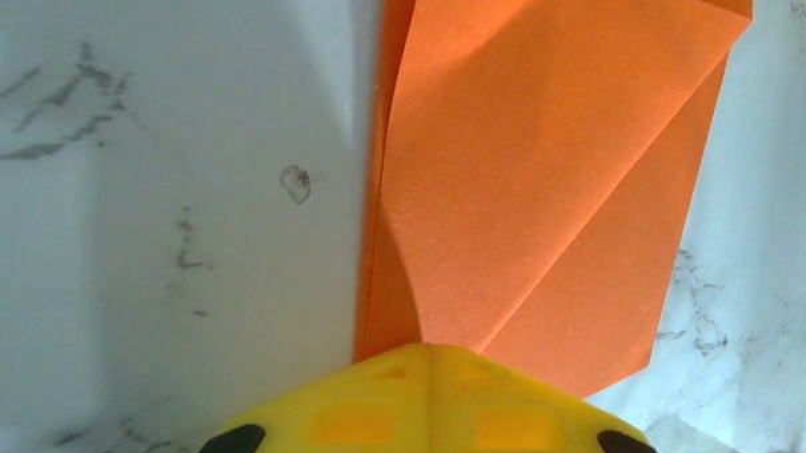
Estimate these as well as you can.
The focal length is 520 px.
Operator: The orange paper near (561,32) is the target. How far do I shift sideways and vertically to align, in m?
Robot: right: 0.02 m; up: 0.06 m
Operator: What forward advance puts the fingertips level with the orange paper near (561,32), in m?
Robot: 0.02 m
